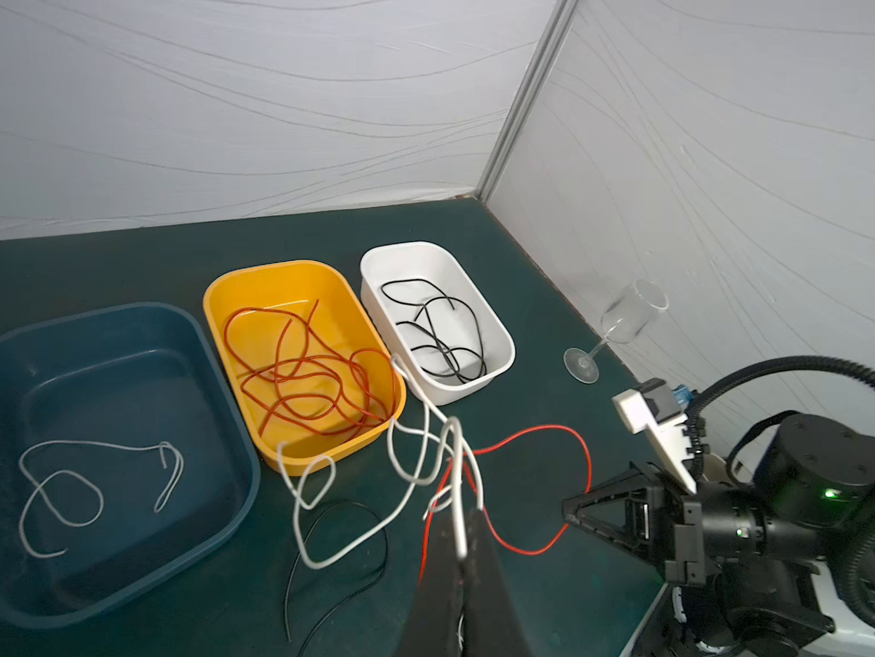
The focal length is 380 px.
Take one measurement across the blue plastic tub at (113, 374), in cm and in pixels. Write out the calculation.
Real size: about 24.8 cm
Edges: (73, 316), (136, 596)
Size in the image = sqrt((136 - 73)^2 + (596 - 316)^2) = 287 px
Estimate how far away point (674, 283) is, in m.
0.67
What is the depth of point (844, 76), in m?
0.47
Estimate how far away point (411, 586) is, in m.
0.38
